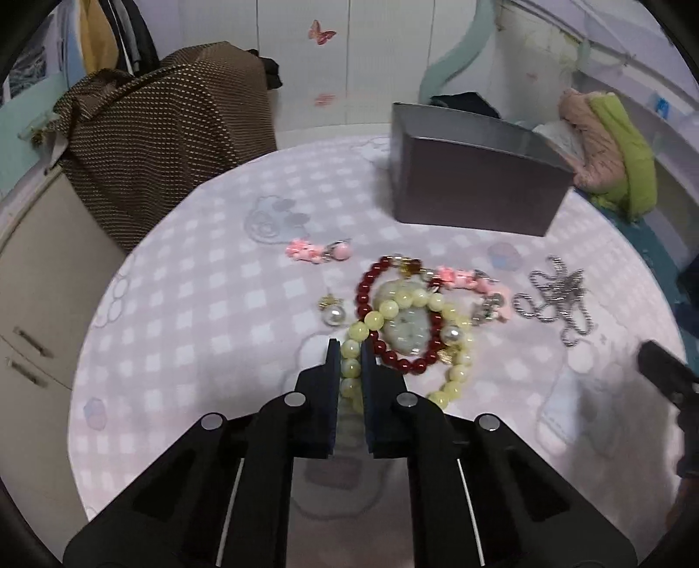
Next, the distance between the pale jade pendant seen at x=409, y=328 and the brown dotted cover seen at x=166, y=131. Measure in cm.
59.4 centimeters
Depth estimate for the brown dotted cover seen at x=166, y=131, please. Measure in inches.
15.6 inches
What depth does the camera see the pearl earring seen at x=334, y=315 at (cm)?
14.4 centimeters
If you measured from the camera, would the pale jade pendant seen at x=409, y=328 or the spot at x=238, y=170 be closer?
The pale jade pendant seen at x=409, y=328
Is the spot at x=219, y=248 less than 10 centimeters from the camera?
No
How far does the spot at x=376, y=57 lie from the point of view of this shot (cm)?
91.7 centimeters
